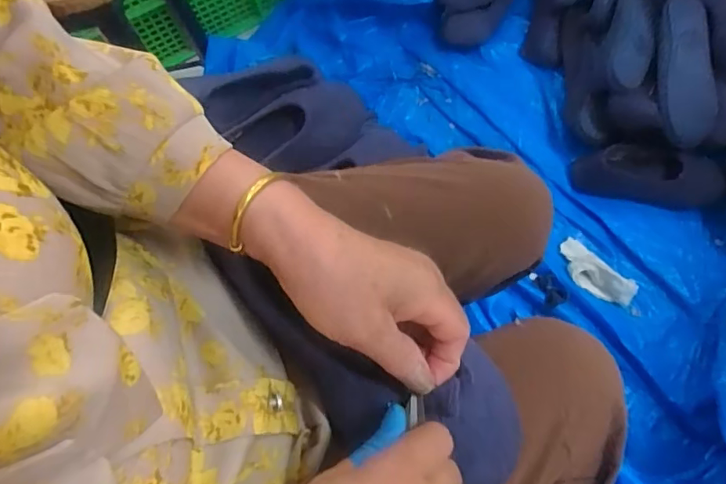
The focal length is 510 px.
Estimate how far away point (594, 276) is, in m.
0.822
